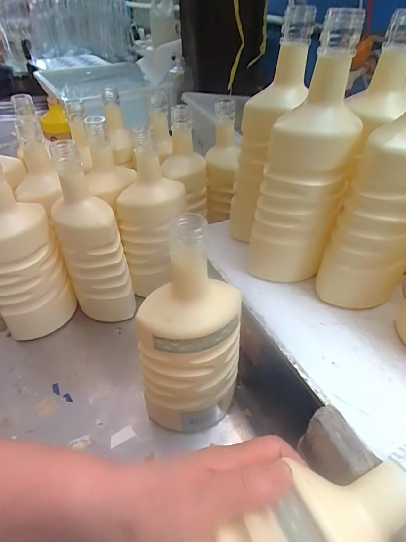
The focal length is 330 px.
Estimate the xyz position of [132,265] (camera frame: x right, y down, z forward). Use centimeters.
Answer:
(-10.6, -0.9, 49.8)

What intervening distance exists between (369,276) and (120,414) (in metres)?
0.32

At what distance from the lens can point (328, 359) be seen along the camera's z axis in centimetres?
31.3

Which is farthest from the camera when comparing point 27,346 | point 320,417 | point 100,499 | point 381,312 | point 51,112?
point 51,112

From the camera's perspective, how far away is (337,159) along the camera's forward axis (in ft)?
1.00

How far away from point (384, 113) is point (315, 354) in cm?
25.3

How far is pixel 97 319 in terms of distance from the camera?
49.8 cm

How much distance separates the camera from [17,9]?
93.3 cm

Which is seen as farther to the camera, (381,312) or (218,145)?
(218,145)

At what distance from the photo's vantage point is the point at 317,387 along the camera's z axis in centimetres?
29.1

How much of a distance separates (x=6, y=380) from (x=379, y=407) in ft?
1.41

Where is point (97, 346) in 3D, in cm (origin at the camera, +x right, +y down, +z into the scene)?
(-14.9, 10.7, 47.1)

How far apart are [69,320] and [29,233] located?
6.16 inches

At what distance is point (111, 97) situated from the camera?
0.51 meters

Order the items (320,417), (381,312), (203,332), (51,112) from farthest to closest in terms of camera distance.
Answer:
(51,112), (381,312), (203,332), (320,417)

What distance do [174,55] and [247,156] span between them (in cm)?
69.4

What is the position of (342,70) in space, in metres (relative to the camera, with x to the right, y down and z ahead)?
(0.118, -0.169, 0.279)

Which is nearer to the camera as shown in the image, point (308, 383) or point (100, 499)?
point (100, 499)

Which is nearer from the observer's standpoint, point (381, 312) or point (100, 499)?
point (100, 499)

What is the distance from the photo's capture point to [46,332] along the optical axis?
1.564 feet

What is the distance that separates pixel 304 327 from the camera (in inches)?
13.32

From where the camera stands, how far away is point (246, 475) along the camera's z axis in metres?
0.20

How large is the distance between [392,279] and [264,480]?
24.5 cm
